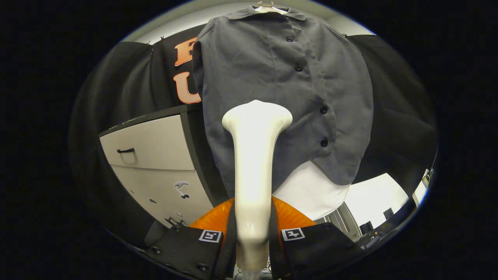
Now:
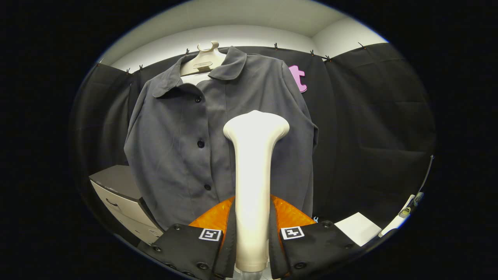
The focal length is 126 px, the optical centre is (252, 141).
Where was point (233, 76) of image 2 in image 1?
[301, 19]
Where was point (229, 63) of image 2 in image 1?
[295, 13]
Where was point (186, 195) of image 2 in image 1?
[276, 77]
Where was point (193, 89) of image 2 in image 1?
[279, 17]
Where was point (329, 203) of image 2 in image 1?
hidden
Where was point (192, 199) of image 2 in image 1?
[282, 82]
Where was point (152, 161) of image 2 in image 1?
[236, 52]
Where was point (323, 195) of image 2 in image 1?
hidden
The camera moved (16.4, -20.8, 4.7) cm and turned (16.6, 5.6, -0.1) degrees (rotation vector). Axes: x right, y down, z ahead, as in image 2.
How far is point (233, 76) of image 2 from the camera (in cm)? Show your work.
In image 1: (301, 19)
Lens distortion: too large to triangulate
Estimated depth ≈ 22.0 cm
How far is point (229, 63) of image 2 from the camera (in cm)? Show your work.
In image 1: (295, 13)
Lens distortion: too large to triangulate
Estimated depth ≈ 22.2 cm
